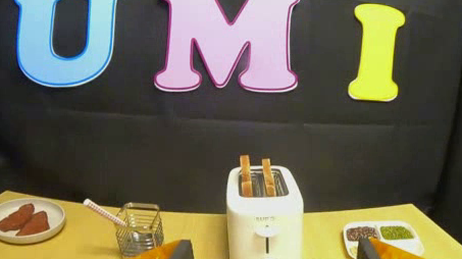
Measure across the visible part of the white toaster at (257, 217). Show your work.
True span ≈ 11.5 cm
Endpoints: (226, 217), (303, 219)
Span in the image = sqrt((303 - 226)^2 + (219 - 217)^2) = 77 px
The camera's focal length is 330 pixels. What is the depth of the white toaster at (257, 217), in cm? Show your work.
Distance from the camera = focal length * true span / span in the image = 330 * 11.5 / 77 = 49.3 cm
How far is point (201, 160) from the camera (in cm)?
77.8
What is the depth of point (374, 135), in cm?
87.2
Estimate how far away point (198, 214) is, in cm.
73.0
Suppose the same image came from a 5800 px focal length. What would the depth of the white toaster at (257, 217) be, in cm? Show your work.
Distance from the camera = focal length * true span / span in the image = 5800 * 11.5 / 77 = 866.2 cm
